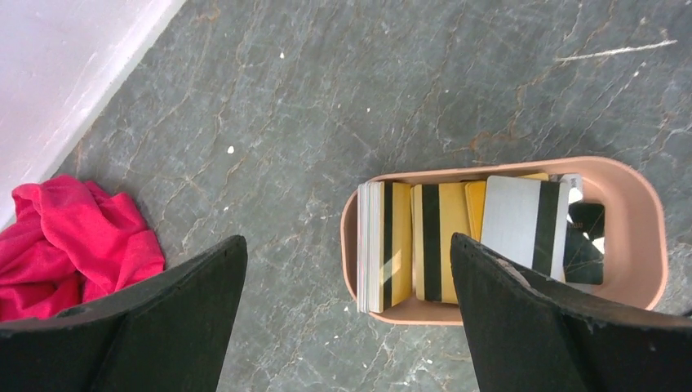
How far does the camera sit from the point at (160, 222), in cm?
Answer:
35.7
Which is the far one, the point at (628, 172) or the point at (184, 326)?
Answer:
point at (628, 172)
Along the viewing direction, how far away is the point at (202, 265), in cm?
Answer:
10.6
